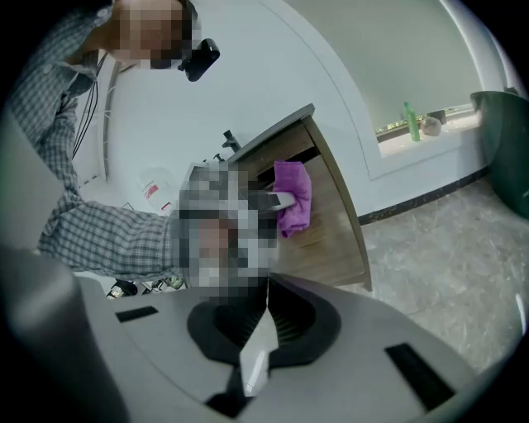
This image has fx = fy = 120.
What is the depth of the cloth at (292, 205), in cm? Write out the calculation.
Real span ≈ 13.6 cm
Edge pixels: (292, 162), (292, 234)
Apparent span = 234 - 162 = 72 px
Distance = focal length × real span / apparent span = 120 × 13.6 / 72 = 22.7 cm
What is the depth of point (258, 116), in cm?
58.2
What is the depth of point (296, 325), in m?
0.064
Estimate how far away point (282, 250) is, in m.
0.383
